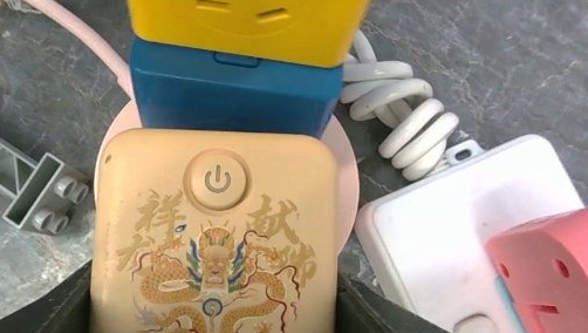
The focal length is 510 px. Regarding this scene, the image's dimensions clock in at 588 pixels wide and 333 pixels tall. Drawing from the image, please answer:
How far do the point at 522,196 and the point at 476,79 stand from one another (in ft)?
0.22

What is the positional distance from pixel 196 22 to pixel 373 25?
5.61 inches

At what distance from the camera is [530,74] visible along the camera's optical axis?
0.823 feet

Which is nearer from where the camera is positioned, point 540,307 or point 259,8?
point 259,8

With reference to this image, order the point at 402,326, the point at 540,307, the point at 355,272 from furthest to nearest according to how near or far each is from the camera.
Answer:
the point at 355,272 > the point at 540,307 > the point at 402,326

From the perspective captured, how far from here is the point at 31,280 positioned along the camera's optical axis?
20.9 cm

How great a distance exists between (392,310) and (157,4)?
0.282 feet

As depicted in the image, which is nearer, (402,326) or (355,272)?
(402,326)

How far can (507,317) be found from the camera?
195mm

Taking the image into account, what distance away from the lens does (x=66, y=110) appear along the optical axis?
227 mm

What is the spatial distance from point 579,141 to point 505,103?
0.117 feet

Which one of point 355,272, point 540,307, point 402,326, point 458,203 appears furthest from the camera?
point 355,272

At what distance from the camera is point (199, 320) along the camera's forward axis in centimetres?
10.7

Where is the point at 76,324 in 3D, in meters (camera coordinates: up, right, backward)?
(-0.033, -0.046, -0.099)

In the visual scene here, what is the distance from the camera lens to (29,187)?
18.8cm

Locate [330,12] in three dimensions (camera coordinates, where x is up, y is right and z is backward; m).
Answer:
(0.034, 0.008, -0.118)

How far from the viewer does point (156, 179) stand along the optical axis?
0.11 metres

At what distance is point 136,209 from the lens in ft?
0.36

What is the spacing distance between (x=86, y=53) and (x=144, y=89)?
12.0cm

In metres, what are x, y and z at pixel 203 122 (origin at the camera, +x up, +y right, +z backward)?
(0.013, -0.027, -0.147)

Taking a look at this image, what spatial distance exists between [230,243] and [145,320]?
2.5cm

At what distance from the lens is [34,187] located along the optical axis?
0.623 ft

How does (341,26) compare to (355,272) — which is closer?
(341,26)
